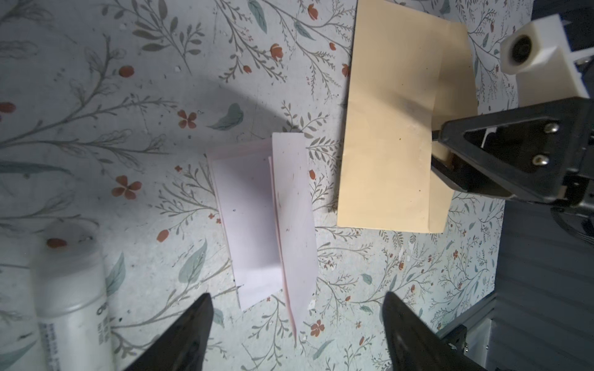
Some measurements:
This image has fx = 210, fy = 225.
To place the envelope at (392, 128) at the letter at (257, 218), the robot would have to move it horizontally to the left in the image.
Looking at the gripper, you'd find the white glue-stick tube at (71, 288) off to the left in this shot.
The vertical direction in the picture that takes the letter at (257, 218) to the white glue-stick tube at (71, 288) is down.
In this shot, the vertical image direction of the white glue-stick tube at (71, 288) with respect to the envelope at (392, 128) is down.
